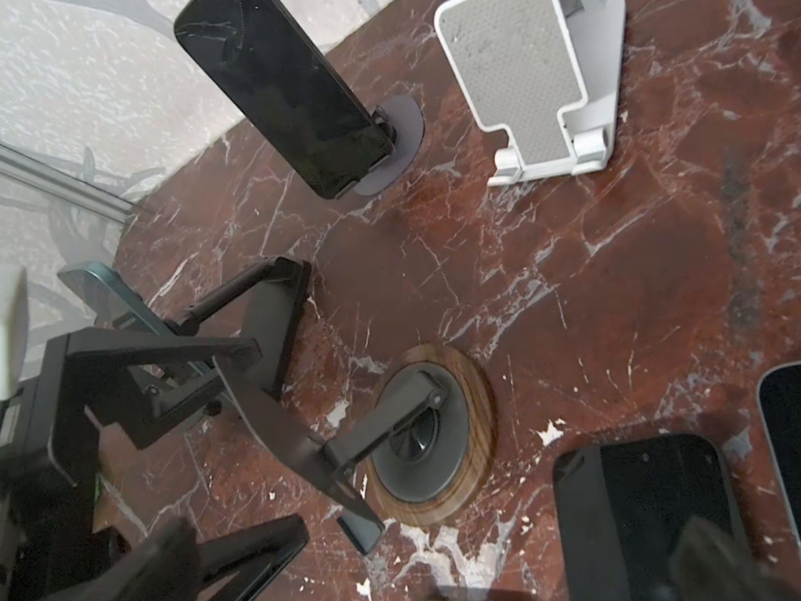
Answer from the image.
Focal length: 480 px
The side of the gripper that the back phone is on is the left.
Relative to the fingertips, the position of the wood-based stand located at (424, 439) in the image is higher.
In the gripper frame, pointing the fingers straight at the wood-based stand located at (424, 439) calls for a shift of 0.1 centimeters left and 11.3 centimeters down.
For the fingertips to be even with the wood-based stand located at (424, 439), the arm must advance 13.7 centimeters.
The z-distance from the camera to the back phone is 32.0 centimeters.
